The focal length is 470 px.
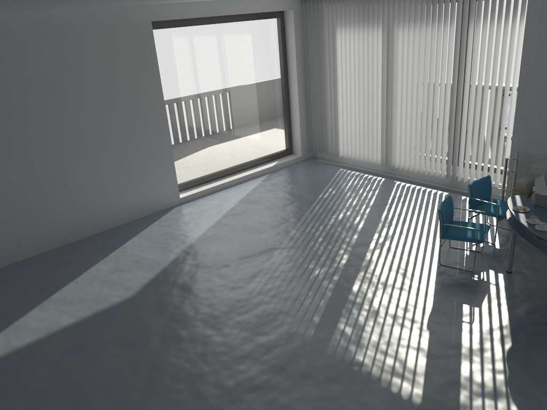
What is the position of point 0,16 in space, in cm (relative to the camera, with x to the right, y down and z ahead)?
(-335, -231, 582)

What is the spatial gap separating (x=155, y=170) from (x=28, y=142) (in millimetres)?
1972

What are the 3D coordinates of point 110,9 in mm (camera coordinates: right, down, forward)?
(-2300, -2751, 6676)

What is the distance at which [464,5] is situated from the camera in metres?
6.79

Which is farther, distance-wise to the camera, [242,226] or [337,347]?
[242,226]

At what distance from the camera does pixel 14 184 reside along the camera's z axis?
6.36 meters

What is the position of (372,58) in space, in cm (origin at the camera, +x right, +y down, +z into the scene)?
(171, -254, 820)

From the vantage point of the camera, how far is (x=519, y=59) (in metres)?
6.58

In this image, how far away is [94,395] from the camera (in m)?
4.10

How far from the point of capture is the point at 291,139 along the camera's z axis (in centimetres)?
1004

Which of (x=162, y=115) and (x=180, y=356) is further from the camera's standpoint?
(x=162, y=115)

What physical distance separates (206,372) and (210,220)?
344cm

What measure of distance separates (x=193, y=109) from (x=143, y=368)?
16.8 ft

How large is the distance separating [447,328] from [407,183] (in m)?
4.11

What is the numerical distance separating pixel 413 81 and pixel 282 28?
9.51 feet

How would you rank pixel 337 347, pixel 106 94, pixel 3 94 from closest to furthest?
pixel 337 347 → pixel 3 94 → pixel 106 94

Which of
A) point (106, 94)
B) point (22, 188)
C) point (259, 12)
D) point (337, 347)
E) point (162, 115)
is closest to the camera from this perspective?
point (337, 347)

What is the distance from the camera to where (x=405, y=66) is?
789 centimetres

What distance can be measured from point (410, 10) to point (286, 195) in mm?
3558

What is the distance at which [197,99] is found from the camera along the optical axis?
8.36m

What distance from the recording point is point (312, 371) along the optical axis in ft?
13.7

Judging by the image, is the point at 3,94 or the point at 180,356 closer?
the point at 180,356

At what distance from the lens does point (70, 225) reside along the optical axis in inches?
276
